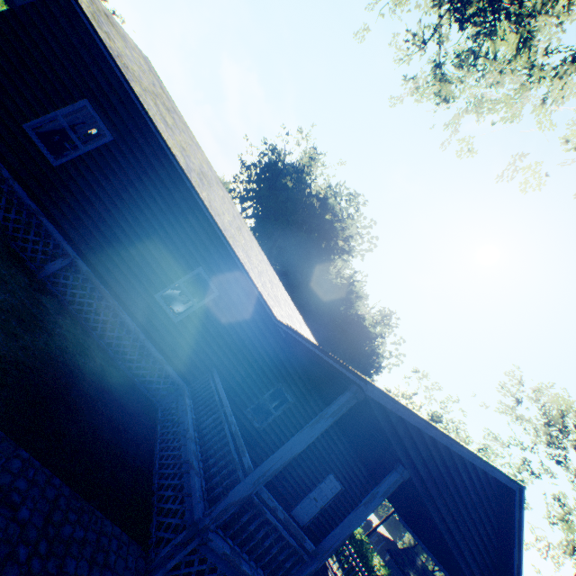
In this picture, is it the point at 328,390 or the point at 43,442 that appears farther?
the point at 328,390

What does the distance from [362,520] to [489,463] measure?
10.1 feet

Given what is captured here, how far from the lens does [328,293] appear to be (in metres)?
42.1

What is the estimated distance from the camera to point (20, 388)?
4559 mm

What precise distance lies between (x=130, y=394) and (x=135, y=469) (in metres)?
2.45

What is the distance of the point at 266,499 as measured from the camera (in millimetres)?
5070

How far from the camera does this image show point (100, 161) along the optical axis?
753 centimetres

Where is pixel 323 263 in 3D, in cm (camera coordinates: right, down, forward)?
(536, -373, 4341)

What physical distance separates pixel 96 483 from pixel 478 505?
8923mm

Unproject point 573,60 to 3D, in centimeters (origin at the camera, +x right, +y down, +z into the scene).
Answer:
(942, -749, 949)

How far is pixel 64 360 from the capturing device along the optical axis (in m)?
6.12

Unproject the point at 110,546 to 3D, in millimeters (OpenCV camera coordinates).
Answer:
(-2582, 3759, 4184)

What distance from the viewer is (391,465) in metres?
7.33

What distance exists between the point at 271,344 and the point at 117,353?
15.9ft

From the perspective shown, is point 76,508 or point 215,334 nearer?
point 76,508

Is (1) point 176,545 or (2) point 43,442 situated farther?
(1) point 176,545

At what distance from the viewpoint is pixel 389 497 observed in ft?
38.2

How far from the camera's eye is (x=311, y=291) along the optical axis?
145 ft

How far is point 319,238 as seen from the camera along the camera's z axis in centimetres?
3988

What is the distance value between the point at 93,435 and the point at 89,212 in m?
5.45

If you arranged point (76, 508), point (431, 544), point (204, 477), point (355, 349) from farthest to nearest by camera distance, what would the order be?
point (355, 349)
point (431, 544)
point (204, 477)
point (76, 508)

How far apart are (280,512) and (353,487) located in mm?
9179

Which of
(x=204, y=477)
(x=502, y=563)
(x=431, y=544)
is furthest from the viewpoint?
(x=431, y=544)
